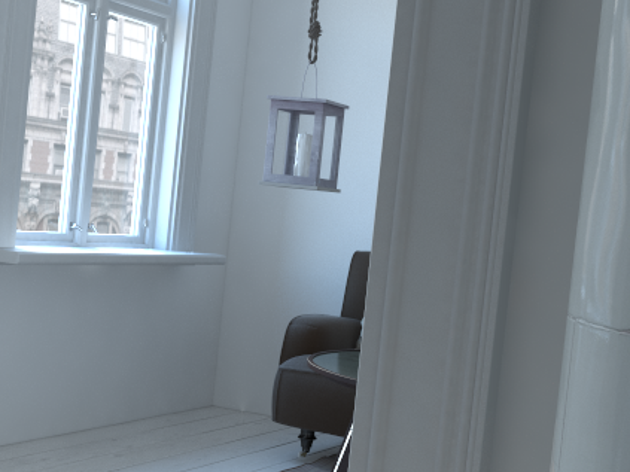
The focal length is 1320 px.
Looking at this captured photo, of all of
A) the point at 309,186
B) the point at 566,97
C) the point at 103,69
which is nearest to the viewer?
the point at 566,97

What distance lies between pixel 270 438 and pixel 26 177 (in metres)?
1.54

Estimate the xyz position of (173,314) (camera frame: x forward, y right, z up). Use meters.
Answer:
(5.95, -0.64, -0.36)

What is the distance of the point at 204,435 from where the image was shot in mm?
5546

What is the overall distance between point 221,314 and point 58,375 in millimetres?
1277

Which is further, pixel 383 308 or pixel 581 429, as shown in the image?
pixel 383 308

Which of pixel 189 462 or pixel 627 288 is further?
pixel 189 462

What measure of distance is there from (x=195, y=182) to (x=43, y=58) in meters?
1.06

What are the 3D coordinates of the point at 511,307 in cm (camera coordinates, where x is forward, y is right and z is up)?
(162, 24, -9)

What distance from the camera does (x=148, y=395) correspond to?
582cm

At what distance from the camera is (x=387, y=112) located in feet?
5.39

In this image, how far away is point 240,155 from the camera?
6318 millimetres

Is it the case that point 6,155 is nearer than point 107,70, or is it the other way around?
point 6,155

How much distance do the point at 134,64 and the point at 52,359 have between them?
132cm

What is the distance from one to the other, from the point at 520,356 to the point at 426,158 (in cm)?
27

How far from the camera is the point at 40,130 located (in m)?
5.09

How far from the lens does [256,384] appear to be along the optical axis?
20.5 feet

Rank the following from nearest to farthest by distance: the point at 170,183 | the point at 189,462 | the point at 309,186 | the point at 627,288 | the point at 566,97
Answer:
the point at 627,288, the point at 566,97, the point at 309,186, the point at 189,462, the point at 170,183

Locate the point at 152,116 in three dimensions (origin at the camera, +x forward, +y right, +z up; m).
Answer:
(5.74, -0.70, 0.52)

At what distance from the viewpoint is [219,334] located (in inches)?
250

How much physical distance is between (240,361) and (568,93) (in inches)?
189

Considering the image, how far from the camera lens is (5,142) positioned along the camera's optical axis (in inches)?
184

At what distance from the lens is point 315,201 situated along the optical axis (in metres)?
6.14
